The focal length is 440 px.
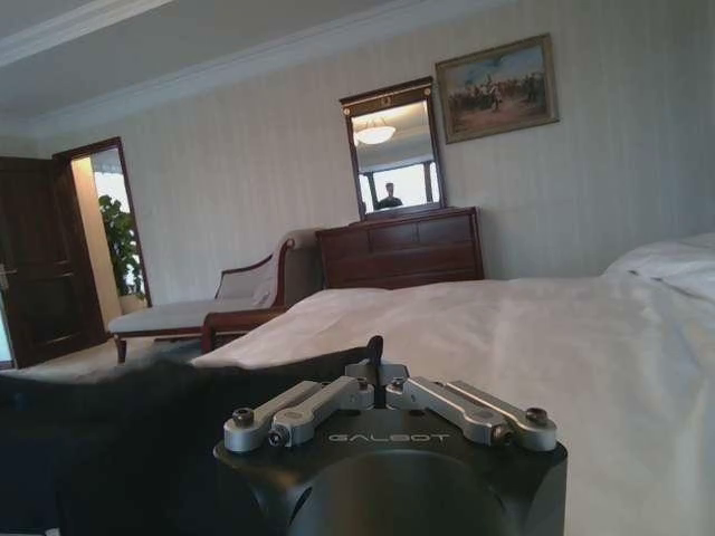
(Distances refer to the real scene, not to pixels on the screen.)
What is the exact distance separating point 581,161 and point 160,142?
3.591 m

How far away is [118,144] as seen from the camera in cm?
421.9

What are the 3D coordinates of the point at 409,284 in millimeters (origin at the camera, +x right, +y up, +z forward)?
(401, -82, 3036)

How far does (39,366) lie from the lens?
3951 millimetres

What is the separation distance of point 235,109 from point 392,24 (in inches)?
58.89

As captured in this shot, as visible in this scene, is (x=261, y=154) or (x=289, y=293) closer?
(x=289, y=293)

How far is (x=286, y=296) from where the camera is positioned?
10.257 ft

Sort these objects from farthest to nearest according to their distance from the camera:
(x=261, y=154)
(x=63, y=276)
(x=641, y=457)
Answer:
(x=63, y=276)
(x=261, y=154)
(x=641, y=457)

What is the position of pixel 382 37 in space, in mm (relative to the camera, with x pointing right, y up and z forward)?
(239, 1803, 3323)

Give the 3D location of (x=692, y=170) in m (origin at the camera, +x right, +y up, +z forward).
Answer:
(2.237, 0.673, 2.835)

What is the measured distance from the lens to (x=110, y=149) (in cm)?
427.8

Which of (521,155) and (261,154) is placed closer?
(521,155)

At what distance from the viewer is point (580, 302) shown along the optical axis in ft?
3.080

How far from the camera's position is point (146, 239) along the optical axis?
169.57 inches

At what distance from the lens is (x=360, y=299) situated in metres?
1.342

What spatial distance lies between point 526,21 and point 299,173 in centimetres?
201.2

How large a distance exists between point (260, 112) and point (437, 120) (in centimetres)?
150.4

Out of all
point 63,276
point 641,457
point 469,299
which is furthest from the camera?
point 63,276

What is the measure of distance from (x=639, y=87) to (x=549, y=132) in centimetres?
60.0

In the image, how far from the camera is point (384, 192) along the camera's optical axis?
3462 mm

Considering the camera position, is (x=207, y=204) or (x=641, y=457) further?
(x=207, y=204)

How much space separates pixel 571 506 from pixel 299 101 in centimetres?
367.8

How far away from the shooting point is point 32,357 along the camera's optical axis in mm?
4034
